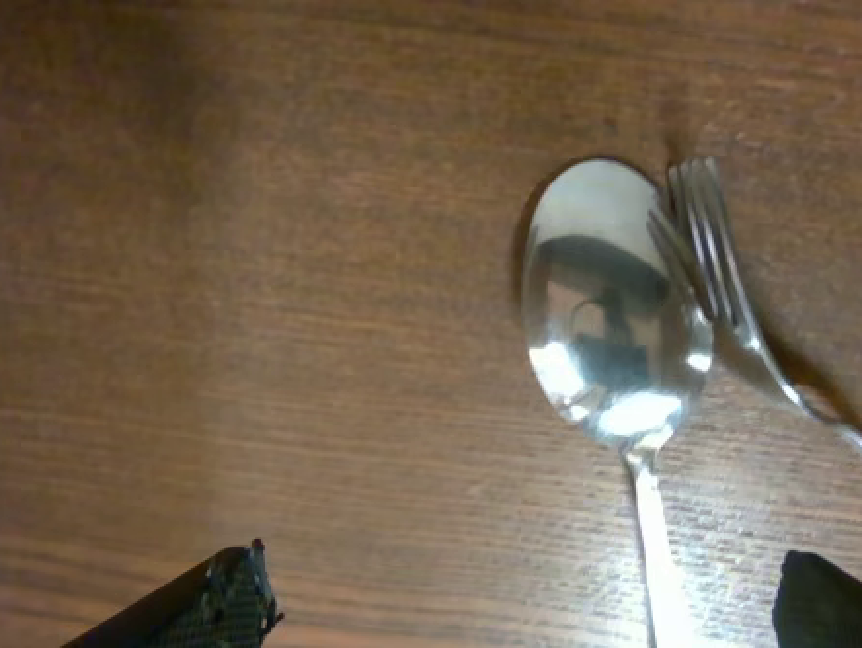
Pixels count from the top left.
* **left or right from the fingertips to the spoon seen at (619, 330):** right
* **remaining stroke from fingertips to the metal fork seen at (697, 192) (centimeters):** 7
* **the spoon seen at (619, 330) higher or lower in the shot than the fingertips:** higher
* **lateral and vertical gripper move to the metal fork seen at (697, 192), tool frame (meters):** right 0.04, then up 0.04
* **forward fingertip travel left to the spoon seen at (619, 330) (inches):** 3
